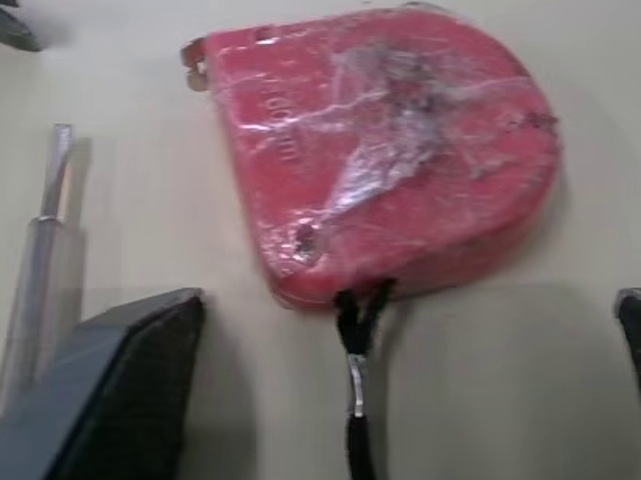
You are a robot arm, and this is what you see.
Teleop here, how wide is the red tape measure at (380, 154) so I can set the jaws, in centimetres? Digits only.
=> 5.8
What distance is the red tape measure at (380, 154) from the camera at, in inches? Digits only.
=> 4.0
